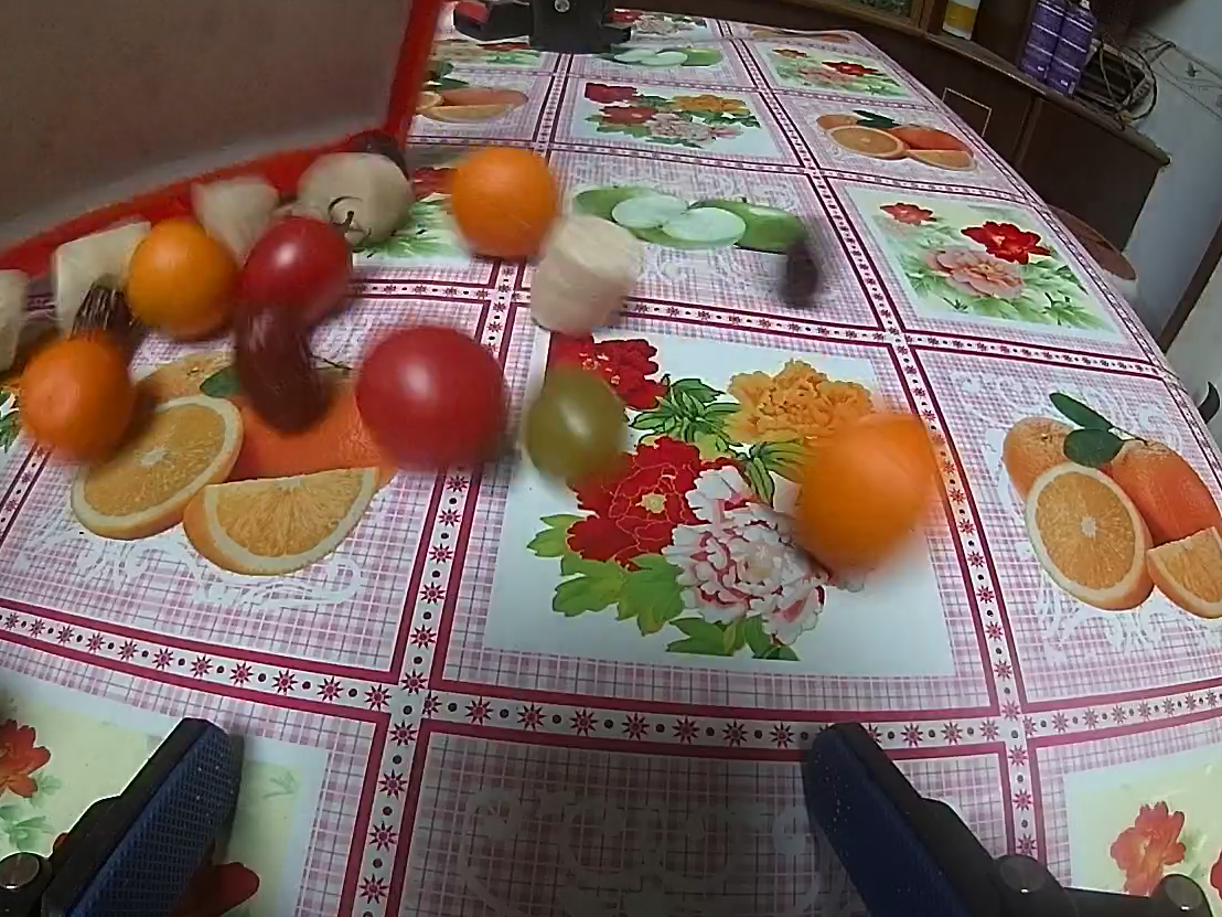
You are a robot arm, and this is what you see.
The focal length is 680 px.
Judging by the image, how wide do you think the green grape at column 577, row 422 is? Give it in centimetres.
Around 2.2 cm.
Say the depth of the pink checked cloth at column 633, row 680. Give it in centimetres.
Around 12.1 cm.
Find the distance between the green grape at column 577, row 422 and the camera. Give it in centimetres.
Around 13.4 cm.
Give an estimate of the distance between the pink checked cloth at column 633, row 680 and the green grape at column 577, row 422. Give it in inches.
Around 2.0 in.
